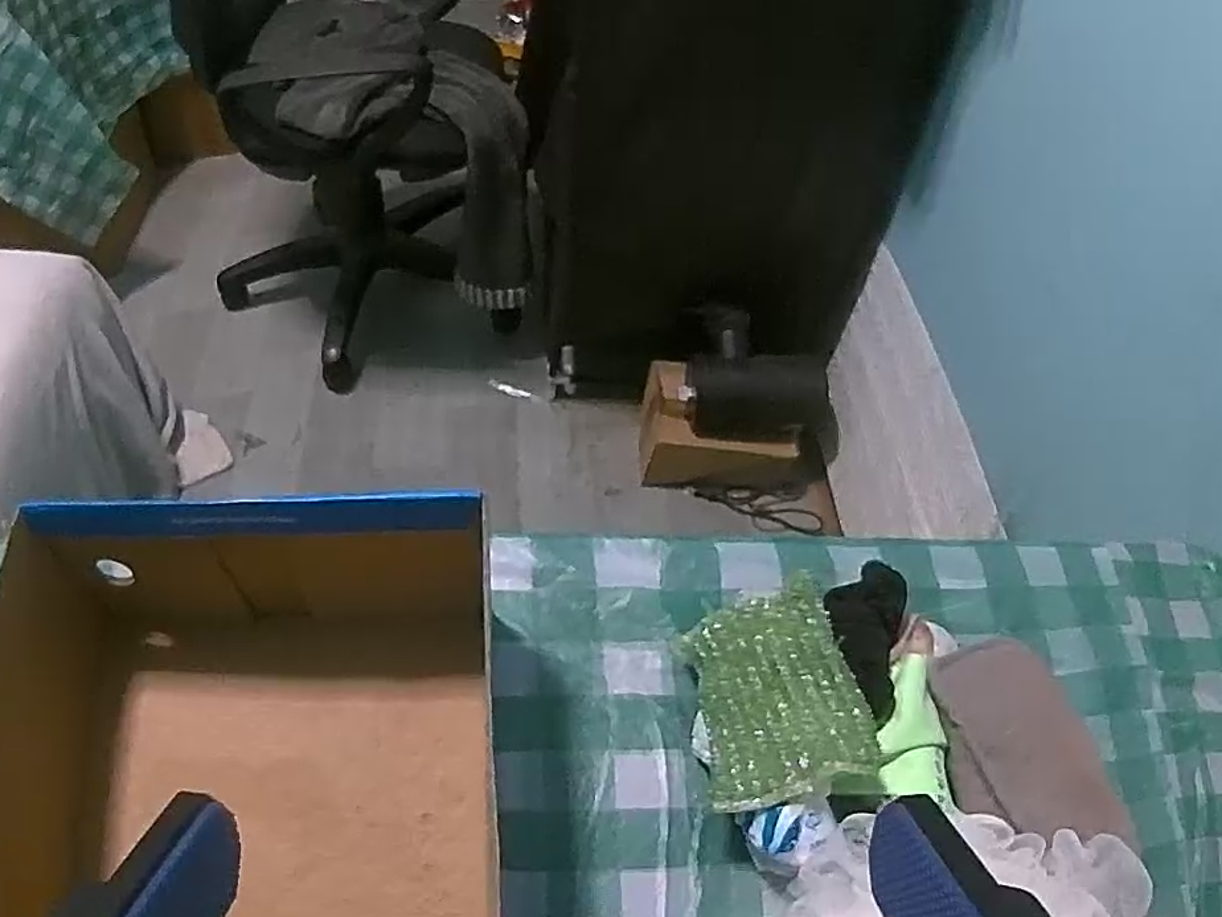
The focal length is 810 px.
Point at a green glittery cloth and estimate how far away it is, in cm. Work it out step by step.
Pixel: (787, 715)
Edges: (701, 710), (851, 677)
Span in the image = √((851 − 701)² + (710 − 677)²) = 154 px
Real span ≈ 7.1 cm
Distance from the camera = focal length × real span / span in the image = 810 × 7.1 / 154 = 37.3 cm
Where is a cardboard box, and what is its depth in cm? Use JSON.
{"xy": [287, 660], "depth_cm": 40.9}
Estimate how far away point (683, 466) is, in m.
1.295
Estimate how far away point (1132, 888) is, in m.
0.243
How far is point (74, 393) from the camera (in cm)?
97.6
